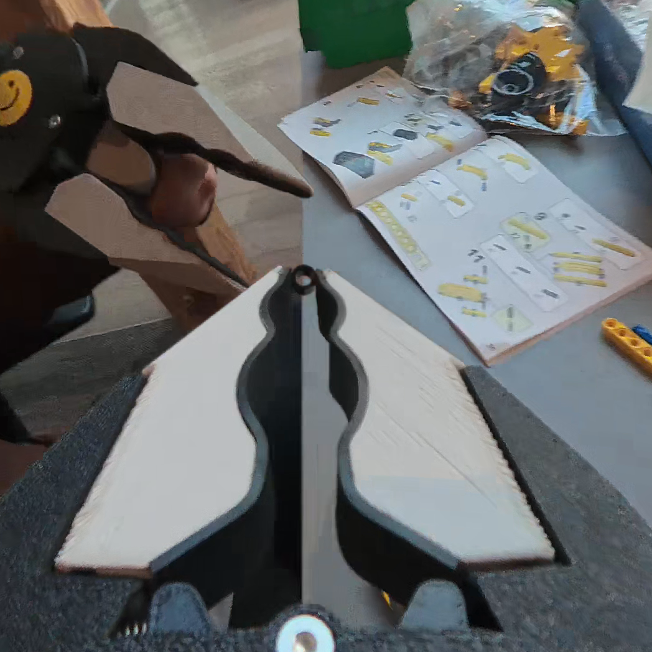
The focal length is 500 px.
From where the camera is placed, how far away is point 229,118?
19.6cm

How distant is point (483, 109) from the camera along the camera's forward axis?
1.340ft

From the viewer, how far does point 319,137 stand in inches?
19.17

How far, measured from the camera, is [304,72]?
58.9cm

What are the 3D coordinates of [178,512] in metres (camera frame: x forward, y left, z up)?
(0.069, 0.021, -0.026)

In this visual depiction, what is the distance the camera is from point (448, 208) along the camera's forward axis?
37.2cm

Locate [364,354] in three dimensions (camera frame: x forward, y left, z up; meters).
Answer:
(0.102, -0.008, -0.006)

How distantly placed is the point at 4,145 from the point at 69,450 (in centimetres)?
20.0

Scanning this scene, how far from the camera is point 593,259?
1.053 ft

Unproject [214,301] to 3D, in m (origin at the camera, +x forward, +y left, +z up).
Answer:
(1.214, 0.275, 0.061)

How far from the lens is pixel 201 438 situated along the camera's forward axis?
0.081m

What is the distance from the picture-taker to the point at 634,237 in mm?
325

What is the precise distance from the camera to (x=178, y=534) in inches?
2.59
